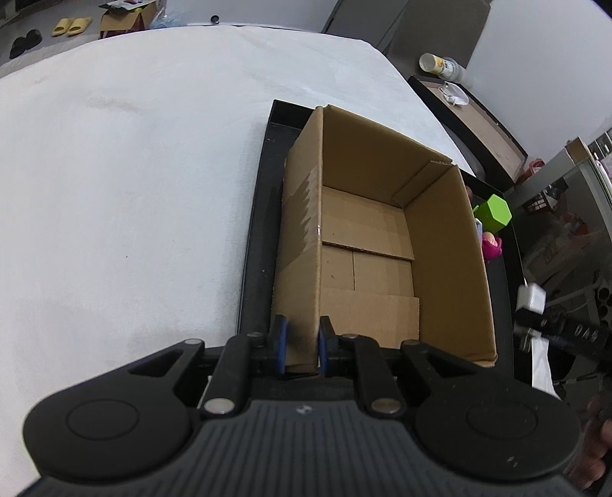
In three-dimensional space, how far apart are the cardboard box located at (x=451, y=268) and point (x=302, y=313)?
A. 16.1 centimetres
B. 9.2 centimetres
C. 28.3 centimetres
A

How far from the camera would you say point (x=302, y=313) is?
A. 8.8 centimetres
B. 5.3 centimetres
C. 14.8 centimetres
D. 3.1 centimetres
C

Find the depth of point (x=249, y=17).
A. 55.1 centimetres
B. 213.5 centimetres
C. 108.5 centimetres
C

I'd like the distance from the camera to the cardboard box located at (x=451, y=268).
A. 14.8 centimetres
B. 5.9 centimetres
C. 23.4 centimetres
D. 9.4 centimetres
C

Of point (x=66, y=181) and point (x=255, y=21), is the latter farther from the camera?
A. No
B. Yes
B

